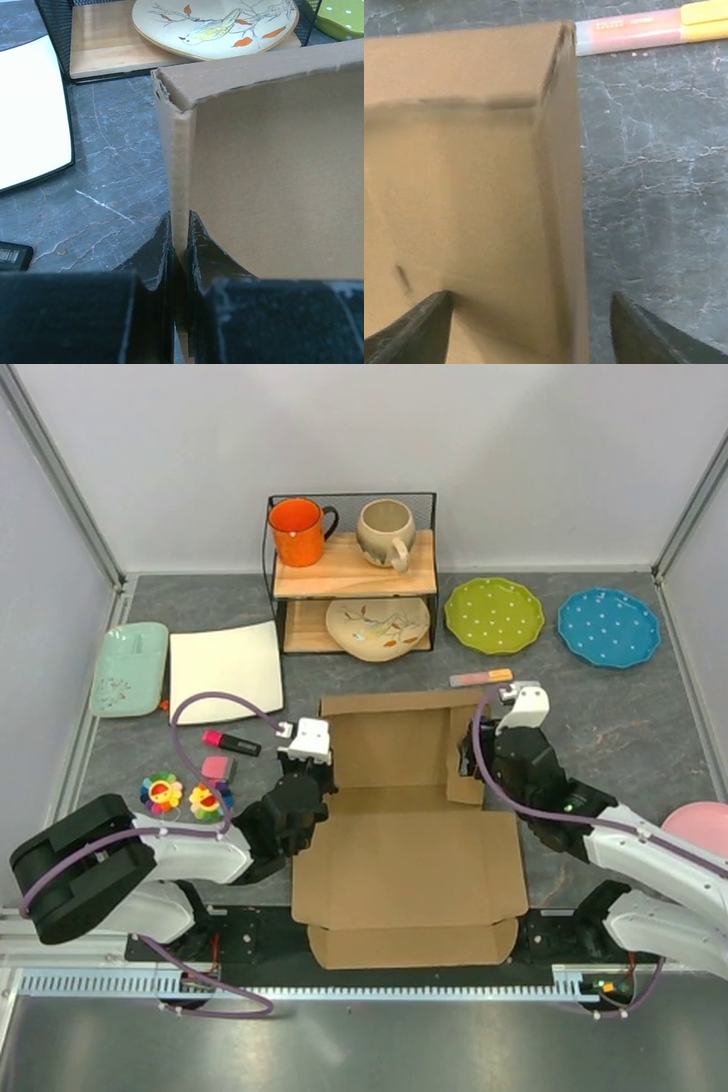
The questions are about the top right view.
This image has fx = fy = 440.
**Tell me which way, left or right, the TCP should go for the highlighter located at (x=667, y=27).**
right

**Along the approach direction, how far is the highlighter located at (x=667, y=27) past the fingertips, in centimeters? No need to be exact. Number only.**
20

